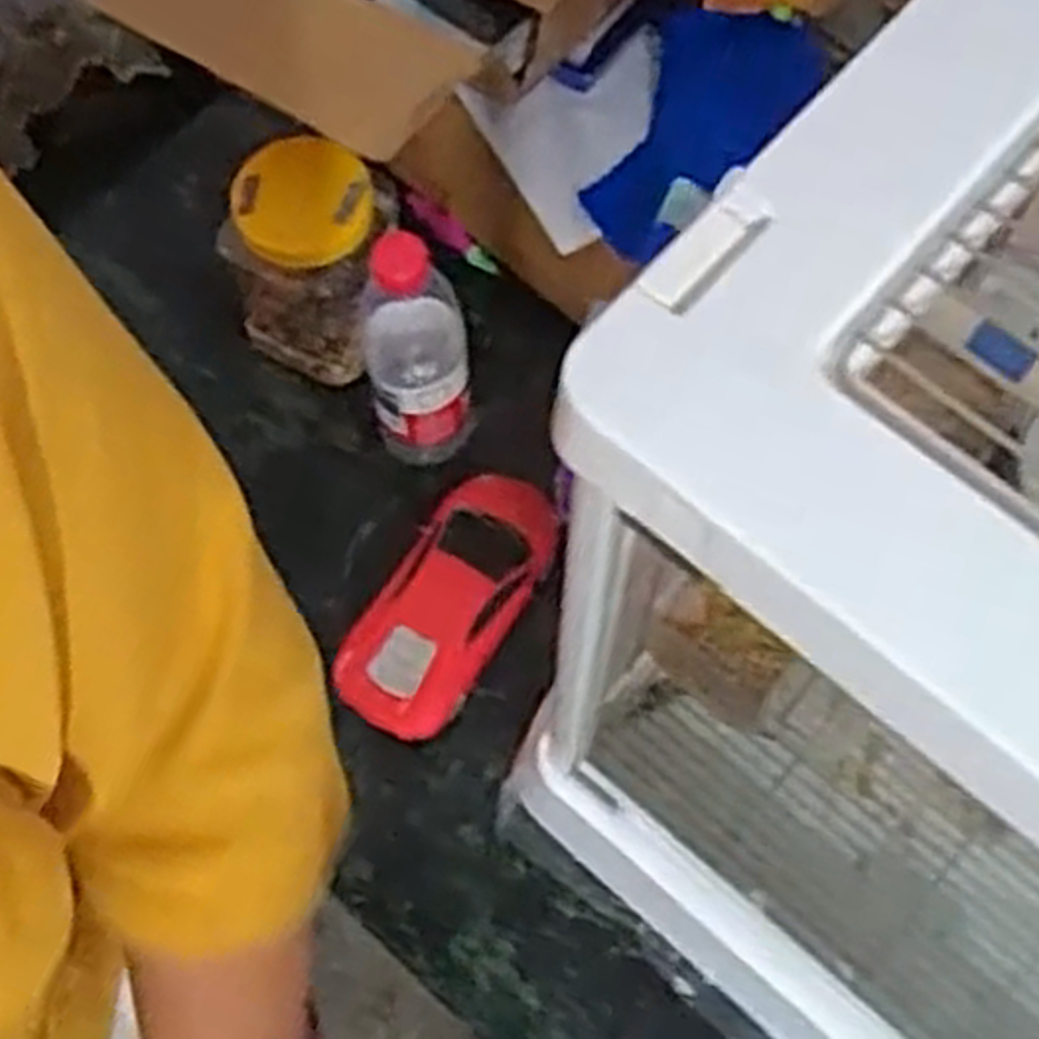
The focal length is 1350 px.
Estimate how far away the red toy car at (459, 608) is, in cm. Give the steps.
Opposite edges: (535, 486), (367, 723)
Real size ~ 18.4 cm
Size in pixels = sqrt((535 - 367)**2 + (723 - 486)**2) = 291 px
Distance = focal length * real size / size in pixels = 1350 * 18.4 / 291 = 85.4 cm
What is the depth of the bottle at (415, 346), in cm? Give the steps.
Opposite edges: (392, 227), (440, 463)
Real size ~ 14.8 cm
Size in pixels = sqrt((440 - 392)**2 + (463 - 227)**2) = 241 px
Distance = focal length * real size / size in pixels = 1350 * 14.8 / 241 = 82.9 cm
